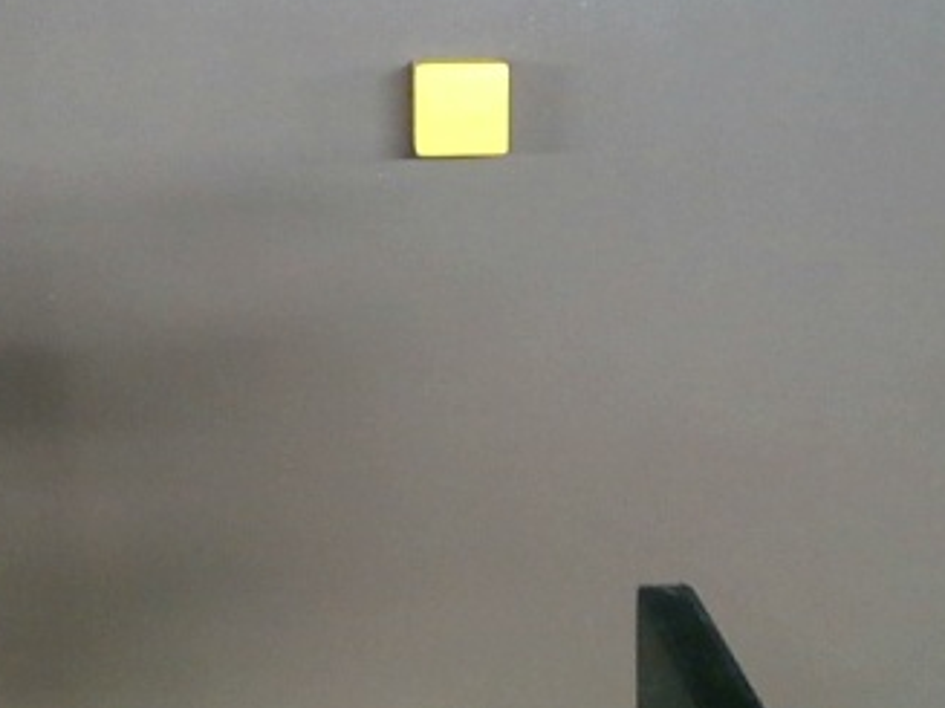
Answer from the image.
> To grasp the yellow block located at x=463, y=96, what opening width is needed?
5.2 cm, roughly.
